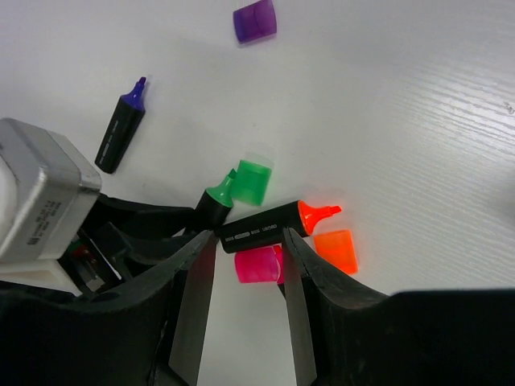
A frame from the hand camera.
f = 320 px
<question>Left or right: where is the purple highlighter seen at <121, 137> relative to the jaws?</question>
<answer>It's left for the purple highlighter seen at <121, 137>.</answer>
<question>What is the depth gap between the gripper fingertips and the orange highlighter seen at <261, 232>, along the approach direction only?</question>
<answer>5.3 cm from the fingertips.</answer>
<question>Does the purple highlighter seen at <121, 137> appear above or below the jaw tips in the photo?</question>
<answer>The purple highlighter seen at <121, 137> appears above the jaw tips in the photo.</answer>
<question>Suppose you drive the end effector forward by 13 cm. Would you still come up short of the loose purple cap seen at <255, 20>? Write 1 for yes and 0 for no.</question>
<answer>1</answer>
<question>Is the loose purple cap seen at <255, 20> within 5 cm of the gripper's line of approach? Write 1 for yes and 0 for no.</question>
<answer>1</answer>
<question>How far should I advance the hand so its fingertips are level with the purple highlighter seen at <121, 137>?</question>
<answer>15.2 cm in the pointing direction.</answer>
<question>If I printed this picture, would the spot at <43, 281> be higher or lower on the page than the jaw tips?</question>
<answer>The spot at <43, 281> is lower in the picture.</answer>
